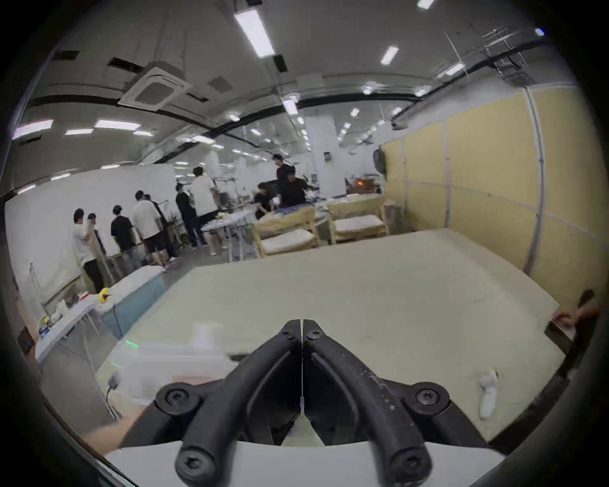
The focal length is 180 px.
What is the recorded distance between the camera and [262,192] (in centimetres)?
370.3

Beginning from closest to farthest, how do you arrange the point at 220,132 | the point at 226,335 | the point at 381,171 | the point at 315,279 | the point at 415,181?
the point at 226,335, the point at 315,279, the point at 415,181, the point at 381,171, the point at 220,132

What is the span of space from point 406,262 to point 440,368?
0.56m

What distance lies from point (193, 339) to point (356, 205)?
136.0 centimetres

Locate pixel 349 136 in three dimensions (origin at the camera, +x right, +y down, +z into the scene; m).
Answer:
(1.874, -4.528, 6.542)

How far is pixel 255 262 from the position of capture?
3.860ft

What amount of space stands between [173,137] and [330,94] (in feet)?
21.00

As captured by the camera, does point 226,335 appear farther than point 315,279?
No

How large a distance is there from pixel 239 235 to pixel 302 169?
5961 mm

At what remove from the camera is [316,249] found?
3.833 feet

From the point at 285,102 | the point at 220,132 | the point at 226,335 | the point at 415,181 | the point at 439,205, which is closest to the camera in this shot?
the point at 226,335

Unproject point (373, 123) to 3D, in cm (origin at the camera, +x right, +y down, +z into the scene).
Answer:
(288.3, -506.6, 613.4)

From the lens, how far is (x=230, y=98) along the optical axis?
502.7 centimetres

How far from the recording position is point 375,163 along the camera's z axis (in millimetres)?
2908

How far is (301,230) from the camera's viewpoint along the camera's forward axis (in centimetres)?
182.1

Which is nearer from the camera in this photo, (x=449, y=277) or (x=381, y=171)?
(x=449, y=277)

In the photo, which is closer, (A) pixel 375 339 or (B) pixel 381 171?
(A) pixel 375 339

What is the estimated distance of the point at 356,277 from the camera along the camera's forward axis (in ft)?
2.54

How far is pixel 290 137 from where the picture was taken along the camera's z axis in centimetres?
684.3

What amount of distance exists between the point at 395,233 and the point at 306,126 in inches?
229.03

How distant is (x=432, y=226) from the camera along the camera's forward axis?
5.495 ft

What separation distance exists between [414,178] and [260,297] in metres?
2.21

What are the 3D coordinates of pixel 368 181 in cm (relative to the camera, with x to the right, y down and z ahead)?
(237.0, -230.3, 614.9)
